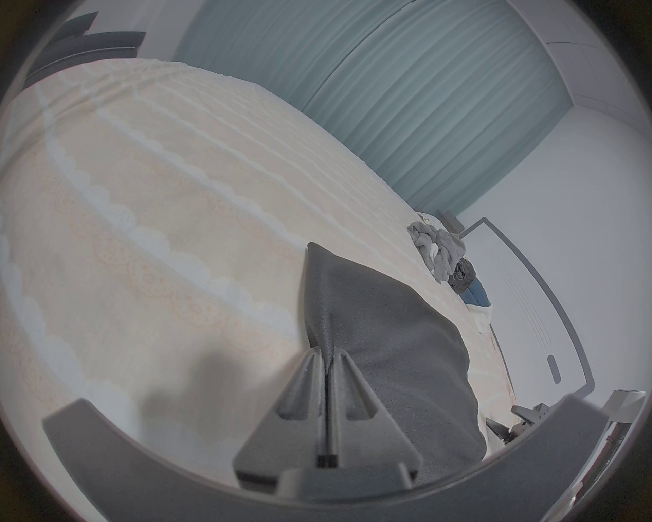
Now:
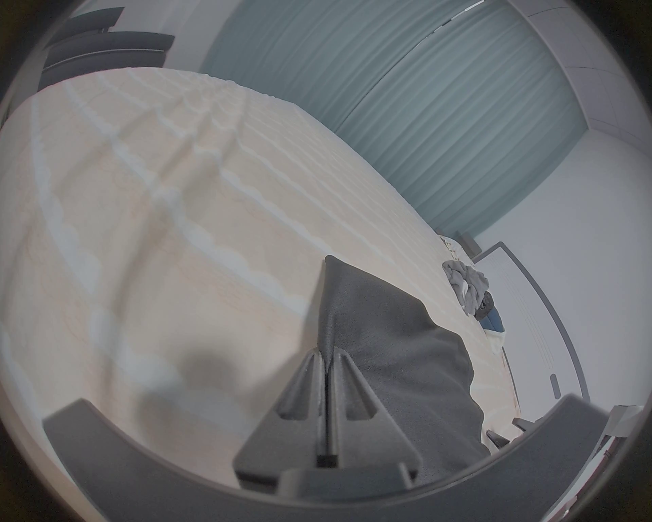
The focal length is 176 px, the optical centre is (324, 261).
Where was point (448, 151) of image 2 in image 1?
[423, 124]
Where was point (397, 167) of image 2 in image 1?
[369, 143]
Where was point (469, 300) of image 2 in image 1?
[440, 263]
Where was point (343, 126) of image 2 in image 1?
[311, 104]
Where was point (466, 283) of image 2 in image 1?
[435, 246]
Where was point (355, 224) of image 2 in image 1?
[234, 141]
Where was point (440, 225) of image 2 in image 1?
[420, 203]
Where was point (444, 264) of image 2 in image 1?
[410, 227]
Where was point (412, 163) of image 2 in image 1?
[385, 138]
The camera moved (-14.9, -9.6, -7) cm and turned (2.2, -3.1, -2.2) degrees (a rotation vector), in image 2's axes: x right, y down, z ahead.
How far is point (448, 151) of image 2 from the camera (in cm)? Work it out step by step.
In image 1: (423, 124)
Lens distortion: too large to triangulate
Estimated depth ≈ 114.1 cm
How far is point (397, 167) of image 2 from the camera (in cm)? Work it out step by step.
In image 1: (369, 143)
Lens distortion: too large to triangulate
Estimated depth ≈ 134.1 cm
